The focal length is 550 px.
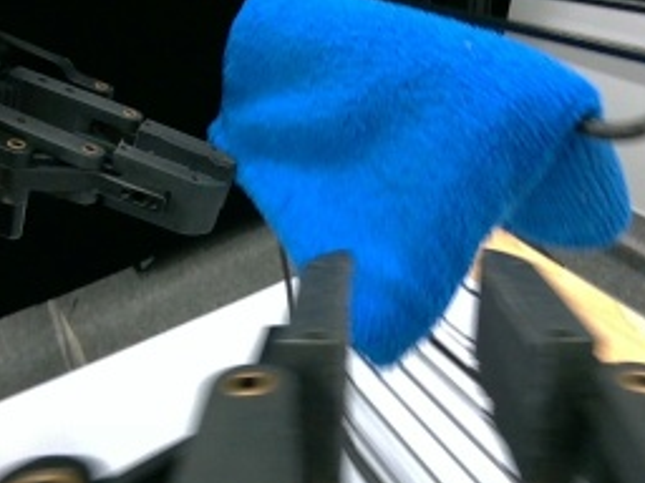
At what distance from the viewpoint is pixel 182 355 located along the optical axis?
17.60 inches

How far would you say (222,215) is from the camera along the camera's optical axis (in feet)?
5.201

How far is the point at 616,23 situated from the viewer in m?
1.286

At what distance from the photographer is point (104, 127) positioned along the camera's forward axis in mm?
232

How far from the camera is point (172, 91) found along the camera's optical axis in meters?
1.223

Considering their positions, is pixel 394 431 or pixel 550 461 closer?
pixel 550 461

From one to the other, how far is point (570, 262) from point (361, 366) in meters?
1.166

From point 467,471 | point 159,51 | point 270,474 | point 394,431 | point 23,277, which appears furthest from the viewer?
point 23,277

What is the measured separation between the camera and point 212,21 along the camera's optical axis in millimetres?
1187

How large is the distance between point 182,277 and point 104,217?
11.40 inches

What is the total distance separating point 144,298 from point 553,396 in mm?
1502

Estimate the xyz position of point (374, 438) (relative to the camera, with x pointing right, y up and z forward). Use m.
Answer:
(0.035, -0.133, 0.361)

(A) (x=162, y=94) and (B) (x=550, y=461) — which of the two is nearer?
(B) (x=550, y=461)

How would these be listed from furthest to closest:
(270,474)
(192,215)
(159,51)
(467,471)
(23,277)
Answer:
1. (23,277)
2. (159,51)
3. (467,471)
4. (192,215)
5. (270,474)

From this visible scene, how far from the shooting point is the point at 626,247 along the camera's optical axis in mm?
1417

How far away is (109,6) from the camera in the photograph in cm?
107.0

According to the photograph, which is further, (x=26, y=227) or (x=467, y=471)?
(x=26, y=227)

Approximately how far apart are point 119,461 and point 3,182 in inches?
9.77

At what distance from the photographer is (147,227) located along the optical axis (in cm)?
139.6

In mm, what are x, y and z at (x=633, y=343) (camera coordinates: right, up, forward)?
(252, -83, 421)

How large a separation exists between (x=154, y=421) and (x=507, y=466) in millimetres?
244

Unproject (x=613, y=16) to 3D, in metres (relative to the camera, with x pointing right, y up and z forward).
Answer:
(0.707, 0.548, 1.285)
